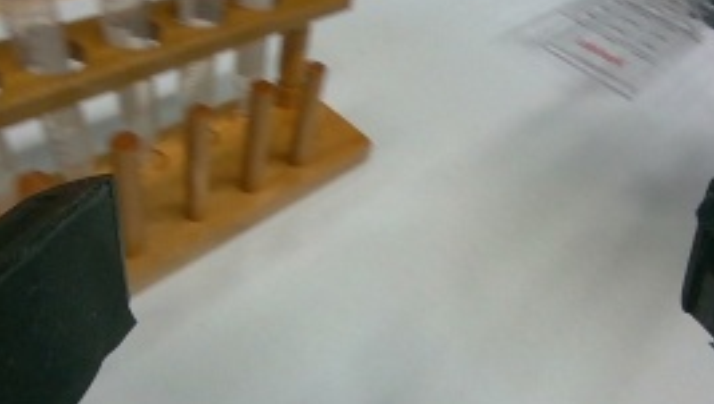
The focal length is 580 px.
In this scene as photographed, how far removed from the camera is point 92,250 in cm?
7.9

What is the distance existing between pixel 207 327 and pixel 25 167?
0.122 m

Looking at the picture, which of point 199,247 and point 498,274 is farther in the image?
point 498,274

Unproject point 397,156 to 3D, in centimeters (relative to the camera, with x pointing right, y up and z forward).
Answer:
(2.3, 2.6, 32.9)

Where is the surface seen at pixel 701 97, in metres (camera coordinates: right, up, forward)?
(0.265, 0.080, 0.444)

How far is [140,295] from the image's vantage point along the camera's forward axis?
238 millimetres

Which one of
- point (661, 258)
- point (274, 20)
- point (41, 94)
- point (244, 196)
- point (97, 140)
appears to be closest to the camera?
point (41, 94)

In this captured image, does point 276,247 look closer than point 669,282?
Yes

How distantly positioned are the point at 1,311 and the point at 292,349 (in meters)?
0.180

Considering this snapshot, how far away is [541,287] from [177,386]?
0.560ft

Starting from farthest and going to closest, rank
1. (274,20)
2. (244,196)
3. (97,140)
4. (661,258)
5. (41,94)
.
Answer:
(661,258) → (97,140) → (244,196) → (274,20) → (41,94)

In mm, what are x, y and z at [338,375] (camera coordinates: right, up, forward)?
(-7, -68, 232)

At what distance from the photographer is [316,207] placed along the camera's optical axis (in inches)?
11.44

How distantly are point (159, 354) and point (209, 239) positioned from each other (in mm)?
52

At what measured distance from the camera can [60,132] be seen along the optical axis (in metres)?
0.211

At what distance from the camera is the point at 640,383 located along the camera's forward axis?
25.7 cm

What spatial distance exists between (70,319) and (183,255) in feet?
0.564

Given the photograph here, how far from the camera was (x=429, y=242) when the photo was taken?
290mm

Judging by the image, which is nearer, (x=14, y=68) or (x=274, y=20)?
(x=14, y=68)

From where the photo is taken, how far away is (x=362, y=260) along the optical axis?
27.4 cm

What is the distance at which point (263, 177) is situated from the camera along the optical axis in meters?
0.268

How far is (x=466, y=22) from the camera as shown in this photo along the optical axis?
45.5 centimetres

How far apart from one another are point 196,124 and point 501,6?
35.8 cm
